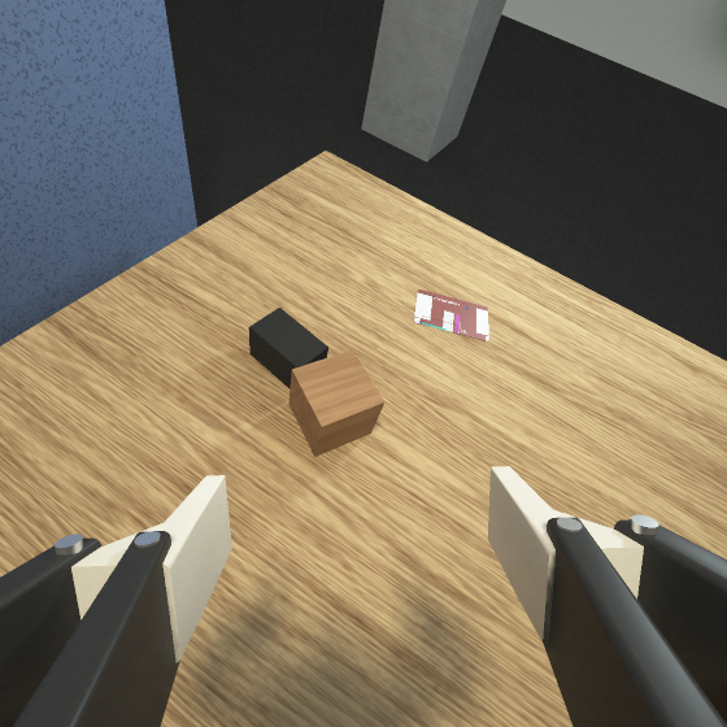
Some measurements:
What depth would a depth sensor at the camera report for the card at (452,314)?
A: 49 centimeters
B: 69 centimeters
Answer: A
What depth would a depth sensor at the camera report for the block at (334,401)?
A: 114 centimeters
B: 61 centimeters
C: 33 centimeters
D: 18 centimeters
Answer: C
What depth would a depth sensor at the camera report for the box at (283,344)?
A: 19 centimeters
B: 5 centimeters
C: 10 centimeters
D: 37 centimeters
Answer: D
What depth would a depth sensor at the camera report for point (85,292)?
A: 80 centimeters
B: 158 centimeters
Answer: A
What depth would a depth sensor at the camera report for point (82,347)?
A: 76 centimeters
B: 153 centimeters
C: 19 centimeters
D: 38 centimeters
Answer: D
What depth would a depth sensor at the camera report for point (504,233)?
A: 178 centimeters
B: 381 centimeters
Answer: A
